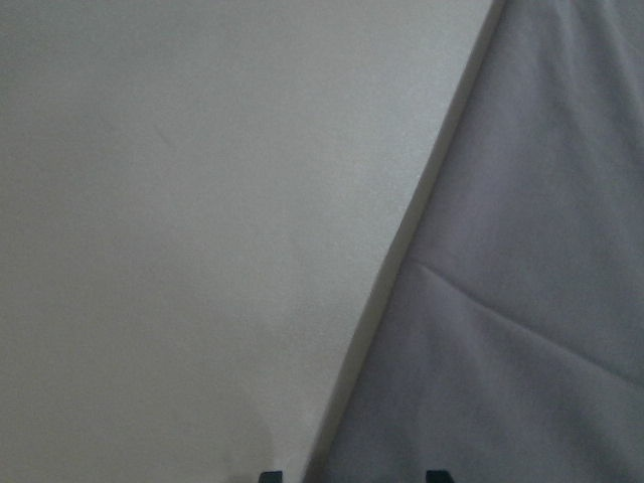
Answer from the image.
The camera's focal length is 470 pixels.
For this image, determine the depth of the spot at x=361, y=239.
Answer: 18.2 centimetres.
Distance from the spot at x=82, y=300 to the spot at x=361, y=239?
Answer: 9.9 centimetres.
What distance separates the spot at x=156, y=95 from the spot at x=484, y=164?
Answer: 13.7 centimetres.
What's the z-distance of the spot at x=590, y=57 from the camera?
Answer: 24.0 centimetres.
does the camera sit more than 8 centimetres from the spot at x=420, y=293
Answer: Yep.
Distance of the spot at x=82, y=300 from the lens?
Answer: 14.7 centimetres.
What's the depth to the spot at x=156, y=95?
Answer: 16.6 centimetres.
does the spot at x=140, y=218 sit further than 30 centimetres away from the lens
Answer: Nope.
